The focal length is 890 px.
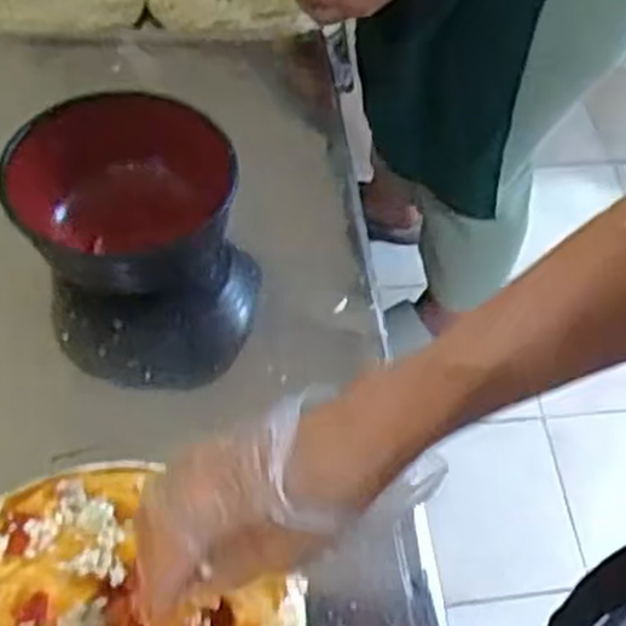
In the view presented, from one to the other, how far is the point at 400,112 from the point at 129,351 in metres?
0.50

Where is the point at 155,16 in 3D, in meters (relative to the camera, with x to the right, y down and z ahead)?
(-0.149, -0.285, 0.909)

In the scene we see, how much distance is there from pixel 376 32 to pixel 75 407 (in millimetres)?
489

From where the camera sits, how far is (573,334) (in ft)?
1.18

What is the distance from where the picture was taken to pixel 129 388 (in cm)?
62.2

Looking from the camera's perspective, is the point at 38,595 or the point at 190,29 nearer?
the point at 38,595

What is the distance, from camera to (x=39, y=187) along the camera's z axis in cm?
63.2

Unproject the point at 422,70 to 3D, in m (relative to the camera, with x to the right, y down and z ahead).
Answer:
(0.115, -0.251, 0.937)

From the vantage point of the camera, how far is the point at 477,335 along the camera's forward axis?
1.196 feet

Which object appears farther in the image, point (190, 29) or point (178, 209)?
point (190, 29)

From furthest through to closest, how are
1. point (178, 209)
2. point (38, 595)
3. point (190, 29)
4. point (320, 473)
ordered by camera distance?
point (190, 29) → point (178, 209) → point (38, 595) → point (320, 473)

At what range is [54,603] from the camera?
459 mm

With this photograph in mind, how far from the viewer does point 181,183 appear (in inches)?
25.41

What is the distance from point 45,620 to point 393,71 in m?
0.67

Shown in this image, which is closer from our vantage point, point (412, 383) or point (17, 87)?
point (412, 383)

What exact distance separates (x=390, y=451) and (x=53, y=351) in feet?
1.07

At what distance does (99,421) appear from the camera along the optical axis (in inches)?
24.14

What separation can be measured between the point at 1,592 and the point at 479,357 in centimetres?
27.8

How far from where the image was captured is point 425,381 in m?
0.37

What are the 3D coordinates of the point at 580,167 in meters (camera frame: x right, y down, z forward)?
(0.546, -0.297, 1.783)

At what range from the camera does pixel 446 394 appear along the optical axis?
0.36m

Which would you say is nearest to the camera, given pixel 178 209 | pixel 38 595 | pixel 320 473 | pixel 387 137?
pixel 320 473

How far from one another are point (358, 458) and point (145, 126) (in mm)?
347
